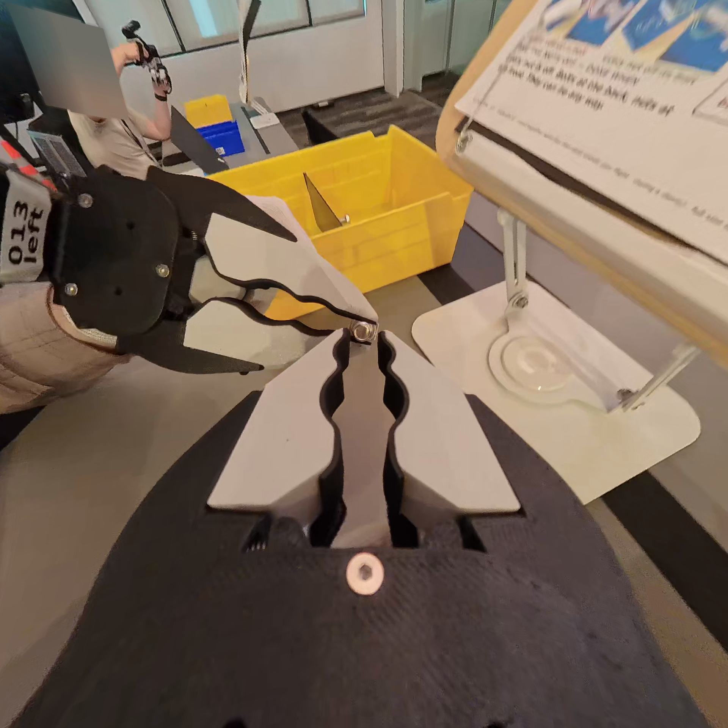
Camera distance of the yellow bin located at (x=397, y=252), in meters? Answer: 0.357 m
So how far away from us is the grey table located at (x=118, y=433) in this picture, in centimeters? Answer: 30.9 cm
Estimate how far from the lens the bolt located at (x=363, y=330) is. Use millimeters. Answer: 155 mm
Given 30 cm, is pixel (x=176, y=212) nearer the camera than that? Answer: yes
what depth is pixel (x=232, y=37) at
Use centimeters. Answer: 359.9 cm
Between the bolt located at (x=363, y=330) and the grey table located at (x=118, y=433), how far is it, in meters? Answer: 0.305 m
